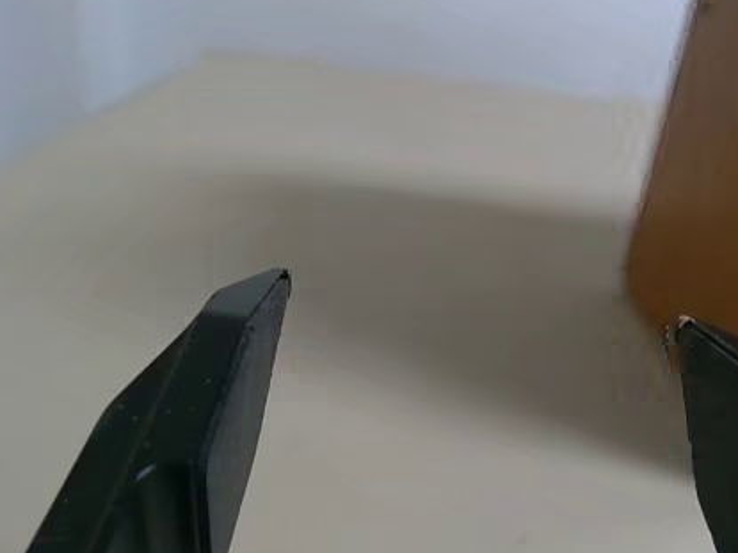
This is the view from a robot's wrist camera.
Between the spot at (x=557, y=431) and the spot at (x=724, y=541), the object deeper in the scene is the spot at (x=557, y=431).
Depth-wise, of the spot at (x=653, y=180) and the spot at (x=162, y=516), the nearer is the spot at (x=162, y=516).
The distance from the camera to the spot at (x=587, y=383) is 255 millimeters.
